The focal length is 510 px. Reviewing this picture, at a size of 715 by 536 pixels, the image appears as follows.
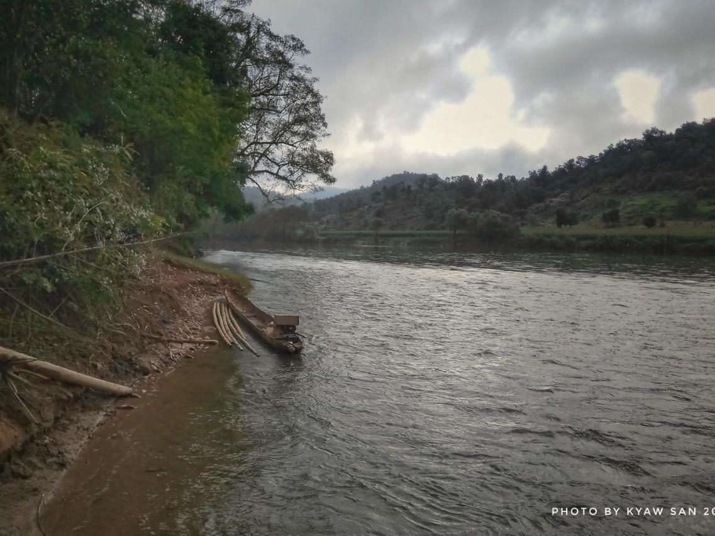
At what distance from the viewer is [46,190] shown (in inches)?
315

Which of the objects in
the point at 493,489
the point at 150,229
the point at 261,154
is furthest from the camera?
the point at 261,154

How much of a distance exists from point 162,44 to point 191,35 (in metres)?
1.92

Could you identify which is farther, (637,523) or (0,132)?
(0,132)

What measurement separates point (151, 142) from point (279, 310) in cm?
731

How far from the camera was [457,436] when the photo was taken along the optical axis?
7.83 metres

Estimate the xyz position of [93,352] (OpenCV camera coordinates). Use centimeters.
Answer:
(-441, 142, 835)

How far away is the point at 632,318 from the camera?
17.6 metres

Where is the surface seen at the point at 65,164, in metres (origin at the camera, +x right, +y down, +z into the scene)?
(-4.92, -1.75, 8.44)

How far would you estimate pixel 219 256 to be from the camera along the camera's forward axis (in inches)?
1912

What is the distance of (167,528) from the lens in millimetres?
5074

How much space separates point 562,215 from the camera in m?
72.4

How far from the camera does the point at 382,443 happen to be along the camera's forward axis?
7446 millimetres

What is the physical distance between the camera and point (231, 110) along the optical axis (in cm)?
2331

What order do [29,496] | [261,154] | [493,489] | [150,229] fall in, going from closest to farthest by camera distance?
1. [29,496]
2. [493,489]
3. [150,229]
4. [261,154]

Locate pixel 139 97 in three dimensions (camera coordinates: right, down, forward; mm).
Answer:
(-6889, -5394, 15836)

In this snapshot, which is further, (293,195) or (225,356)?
(293,195)

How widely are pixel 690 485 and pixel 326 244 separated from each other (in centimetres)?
7320

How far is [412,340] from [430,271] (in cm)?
2158

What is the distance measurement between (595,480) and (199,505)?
490cm

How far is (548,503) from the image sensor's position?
604 centimetres

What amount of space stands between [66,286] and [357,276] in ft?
82.5

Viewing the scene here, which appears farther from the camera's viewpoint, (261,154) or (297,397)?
(261,154)
